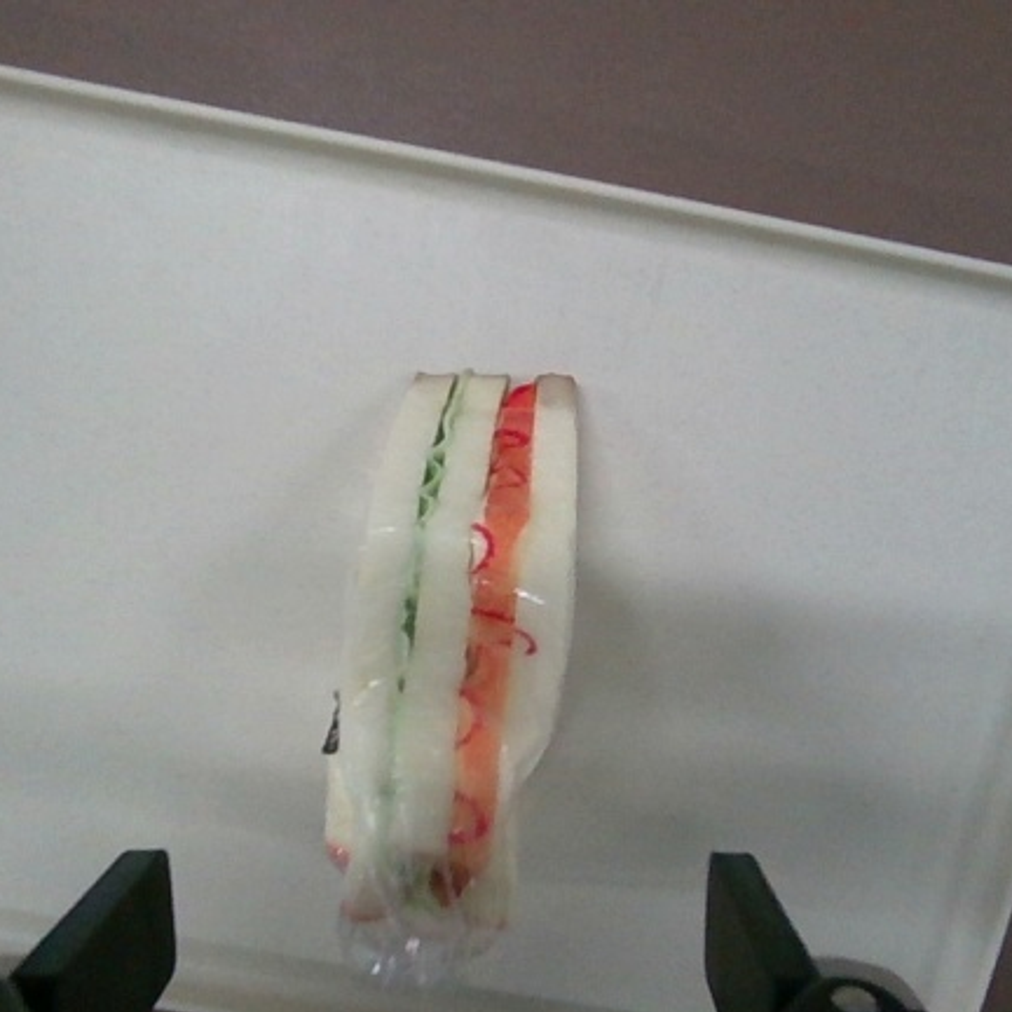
Please state which is smaller in reality, the sandwich or the tray located at column 43, row 472.
sandwich
In the photo, is the tray located at column 43, row 472 right or left of the sandwich?
left
Which way in the image, up or down, should the robot move the tray located at column 43, row 472 to put it at the sandwich?
down
